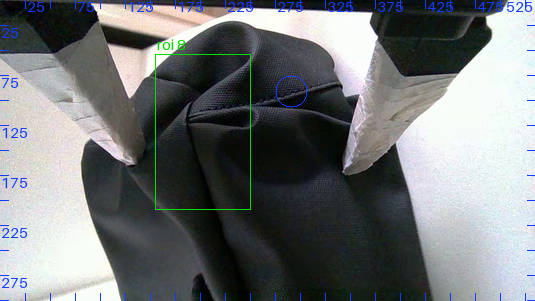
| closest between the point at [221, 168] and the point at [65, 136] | point at [221, 168] |
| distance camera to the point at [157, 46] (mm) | 497 |
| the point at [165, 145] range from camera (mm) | 121 |
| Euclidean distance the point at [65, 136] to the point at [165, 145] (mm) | 480 |
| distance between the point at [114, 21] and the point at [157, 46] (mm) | 77 |
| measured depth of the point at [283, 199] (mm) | 126 |
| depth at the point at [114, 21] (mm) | 459 |
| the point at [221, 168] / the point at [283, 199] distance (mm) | 32 |
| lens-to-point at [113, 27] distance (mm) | 465 |
